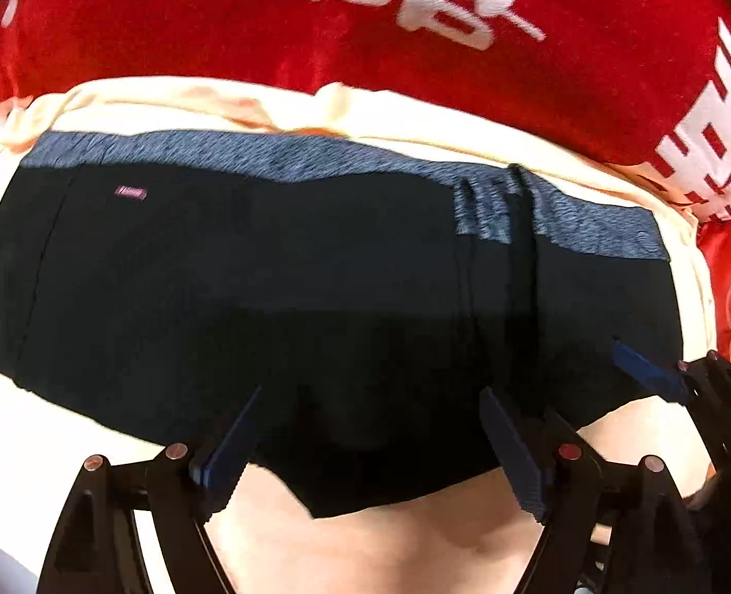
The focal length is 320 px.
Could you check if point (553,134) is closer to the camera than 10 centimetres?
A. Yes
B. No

B. No

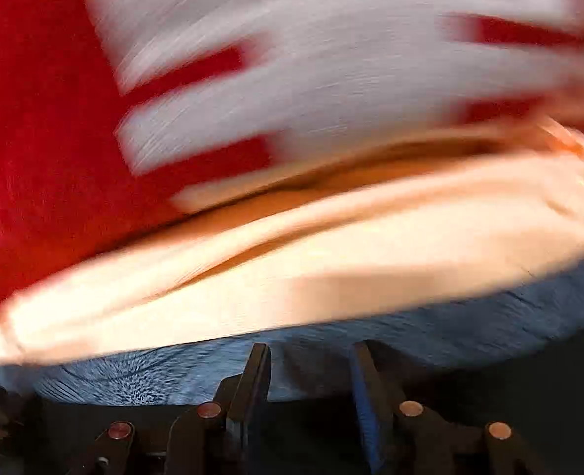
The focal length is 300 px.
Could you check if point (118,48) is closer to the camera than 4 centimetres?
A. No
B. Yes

A. No

